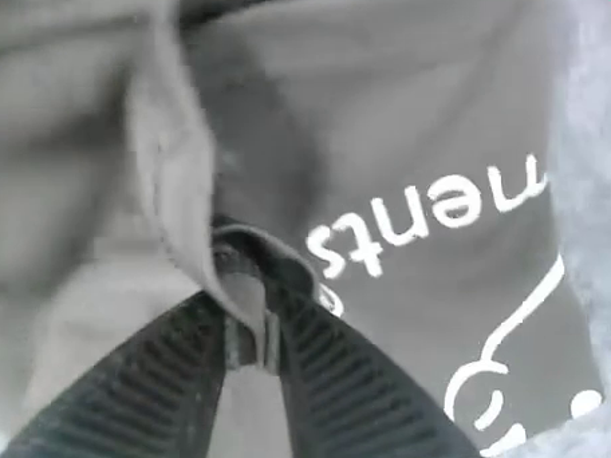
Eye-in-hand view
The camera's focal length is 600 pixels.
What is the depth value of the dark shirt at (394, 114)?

0.135 meters.

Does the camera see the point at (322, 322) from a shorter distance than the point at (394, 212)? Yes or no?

Yes.

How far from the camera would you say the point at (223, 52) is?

0.131 meters.

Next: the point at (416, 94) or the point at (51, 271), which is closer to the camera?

The point at (416, 94).

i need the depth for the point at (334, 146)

0.139 meters.

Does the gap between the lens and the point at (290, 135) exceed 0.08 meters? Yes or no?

Yes.

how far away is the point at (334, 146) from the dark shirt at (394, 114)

0.016 meters.

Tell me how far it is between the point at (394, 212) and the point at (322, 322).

0.039 meters.

